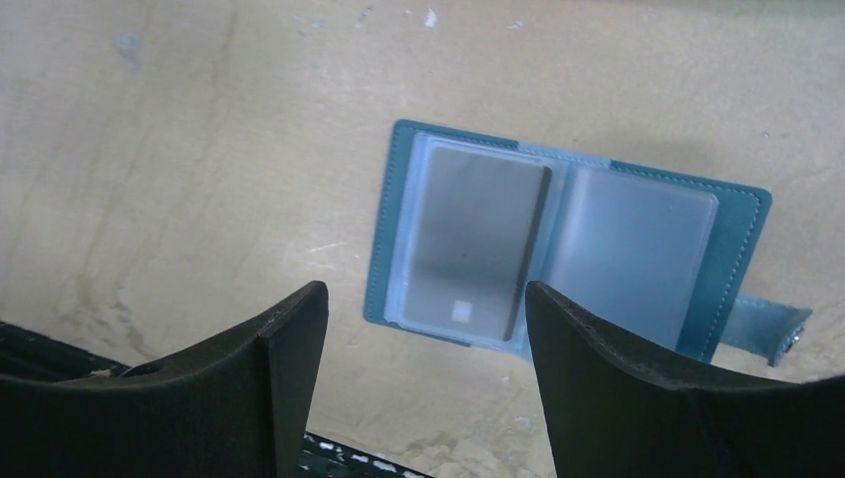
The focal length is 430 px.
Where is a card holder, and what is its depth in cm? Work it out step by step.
Location: (508, 213)
Edges: (378, 221), (738, 291)
Size in the image = √((738 − 378)² + (291 − 221)²) = 367 px
True size ≈ 17.0 cm
Distance = focal length × true size / size in the image = 430 × 17.0 / 367 = 19.9 cm
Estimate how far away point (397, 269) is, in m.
0.217
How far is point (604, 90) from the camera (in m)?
0.188
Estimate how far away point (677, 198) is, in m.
0.185
